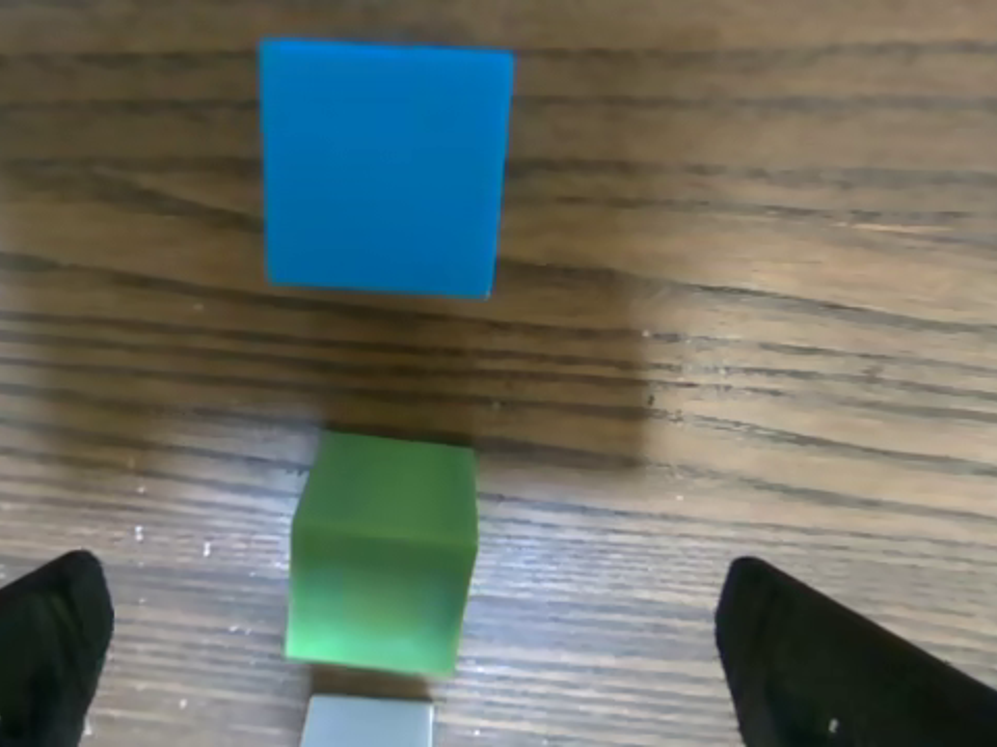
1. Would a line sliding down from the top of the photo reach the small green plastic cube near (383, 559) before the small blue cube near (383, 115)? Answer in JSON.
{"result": "no"}
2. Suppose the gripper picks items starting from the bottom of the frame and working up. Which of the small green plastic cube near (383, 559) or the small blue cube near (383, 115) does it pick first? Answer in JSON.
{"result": "the small green plastic cube"}
